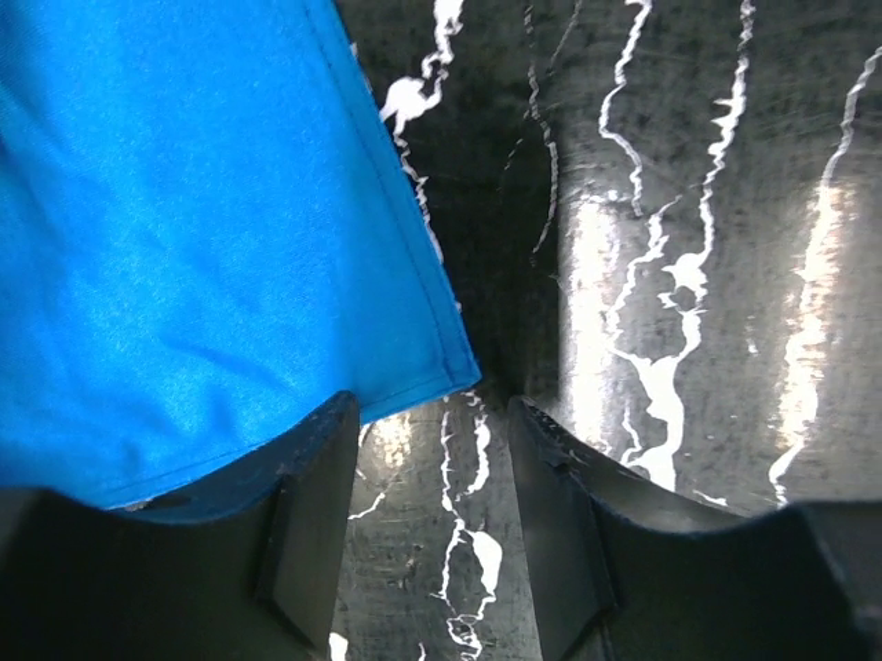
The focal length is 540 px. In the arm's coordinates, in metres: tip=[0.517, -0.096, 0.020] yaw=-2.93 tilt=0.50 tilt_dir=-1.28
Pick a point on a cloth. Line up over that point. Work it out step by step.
Cloth: at (218, 262)
Where the gripper would land: (436, 401)
Gap right in the picture ≈ -0.057 m
Gap up in the picture ≈ 0.038 m
Picture right, in the arm's axes = (cos(yaw), sin(yaw)) = (cos(-2.93), sin(-2.93)) = (-0.978, -0.210)
Picture up, in the arm's axes = (-sin(yaw), cos(yaw)) = (0.210, -0.978)
Move = gap right × picture right + gap up × picture up = -0.057 × (-0.978, -0.210) + 0.038 × (0.210, -0.978) = (0.064, -0.025) m
New position = tip + move = (0.517, -0.096) + (0.064, -0.025) = (0.581, -0.121) m
Distance to move = √(0.064² + (-0.025)²) = 0.069 m
Lined up already (within 0.02 m)? 0.069 ≥ 0.02, so no
